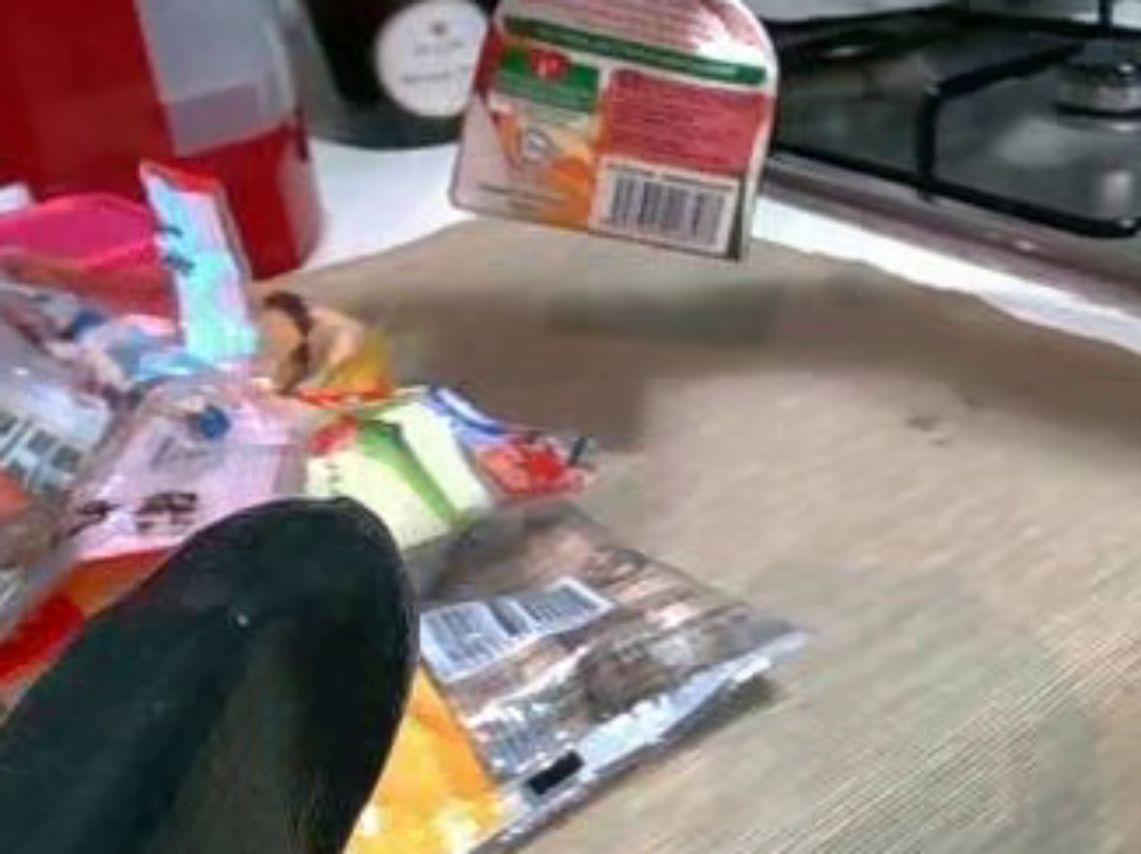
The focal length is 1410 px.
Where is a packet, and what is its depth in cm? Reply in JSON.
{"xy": [621, 85], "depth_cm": 28.7}
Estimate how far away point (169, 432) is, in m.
0.23
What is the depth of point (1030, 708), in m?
0.27
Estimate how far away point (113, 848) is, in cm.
6.1
